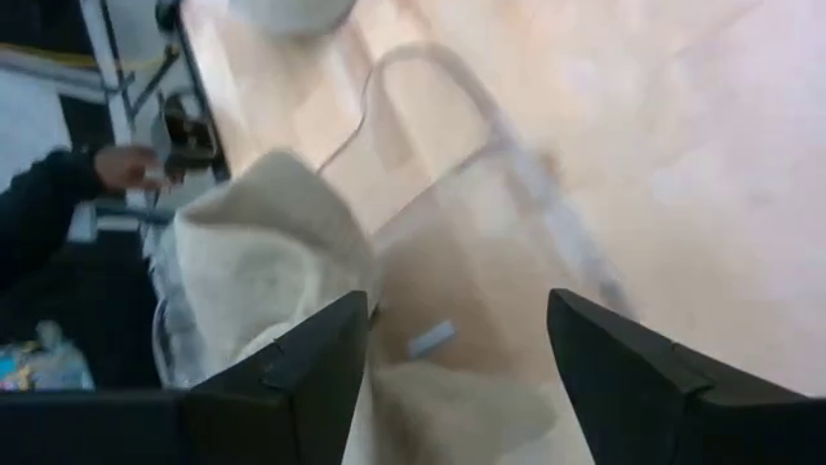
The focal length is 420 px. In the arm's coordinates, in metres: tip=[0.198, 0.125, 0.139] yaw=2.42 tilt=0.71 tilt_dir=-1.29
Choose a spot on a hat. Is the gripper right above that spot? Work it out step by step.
Hat: at (252, 279)
Spot straight below the gripper: (586, 271)
Offset right in the image: about -0.121 m
Offset up in the image: about -0.003 m
Image right, in the arm's axes = (cos(yaw), sin(yaw)) = (cos(2.42), sin(2.42)) = (-0.751, 0.661)
Image up, in the arm's axes = (-sin(yaw), cos(yaw)) = (-0.661, -0.751)
Move = offset right * image right + offset up * image up = -0.121 * (-0.751, 0.661) + (-0.003) * (-0.661, -0.751) = (0.093, -0.078) m
Target = tip + move = (0.198, 0.125) + (0.093, -0.078) = (0.291, 0.047) m
Distance to move = sqrt(0.093^2 + (-0.078)^2) = 0.121 m
Lined up (within 0.02 m)? 0.121 >= 0.02, so no
